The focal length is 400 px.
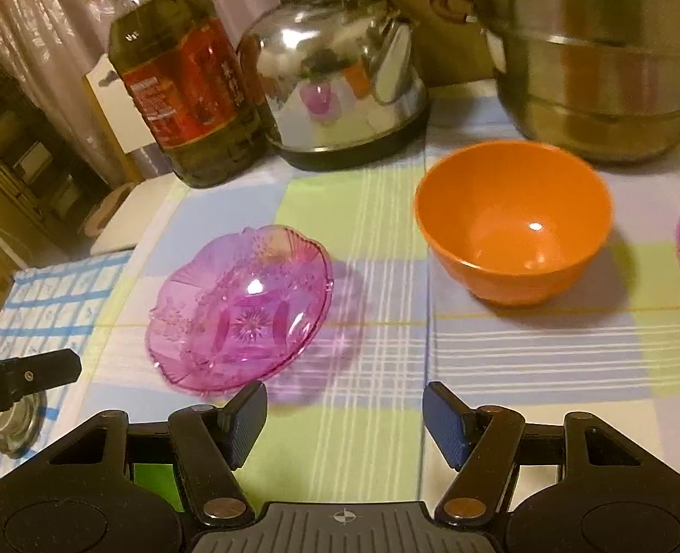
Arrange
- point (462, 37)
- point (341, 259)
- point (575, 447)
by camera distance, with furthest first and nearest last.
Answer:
point (462, 37), point (341, 259), point (575, 447)

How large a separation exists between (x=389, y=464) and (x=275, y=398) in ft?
0.368

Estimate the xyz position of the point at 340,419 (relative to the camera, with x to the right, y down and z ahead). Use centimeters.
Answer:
(0.1, 10.9, 30.0)

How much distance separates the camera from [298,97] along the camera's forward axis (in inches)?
17.93

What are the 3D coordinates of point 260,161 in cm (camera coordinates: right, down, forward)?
(-11.6, -16.9, 58.3)

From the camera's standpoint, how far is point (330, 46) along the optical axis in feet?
1.347

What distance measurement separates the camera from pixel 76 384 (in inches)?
15.77

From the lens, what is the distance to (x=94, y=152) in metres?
1.881

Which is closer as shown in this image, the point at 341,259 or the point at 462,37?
the point at 341,259

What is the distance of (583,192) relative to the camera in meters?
0.283

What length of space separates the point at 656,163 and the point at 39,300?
1582mm

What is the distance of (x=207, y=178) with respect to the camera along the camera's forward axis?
56.9 centimetres

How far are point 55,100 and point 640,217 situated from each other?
7.702 feet

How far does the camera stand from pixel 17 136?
1586mm

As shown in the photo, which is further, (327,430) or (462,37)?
(462,37)

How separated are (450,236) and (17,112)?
236.3 centimetres

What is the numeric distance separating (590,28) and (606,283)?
233 mm

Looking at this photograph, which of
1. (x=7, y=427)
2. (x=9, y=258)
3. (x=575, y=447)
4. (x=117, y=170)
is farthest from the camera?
(x=117, y=170)

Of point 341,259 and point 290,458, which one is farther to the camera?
point 341,259

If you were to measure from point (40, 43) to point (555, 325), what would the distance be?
223.9 cm

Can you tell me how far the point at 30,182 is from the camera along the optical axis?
66.17 inches

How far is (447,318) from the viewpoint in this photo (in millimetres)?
329

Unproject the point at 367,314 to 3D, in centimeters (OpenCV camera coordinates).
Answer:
(2.4, 3.3, 35.7)
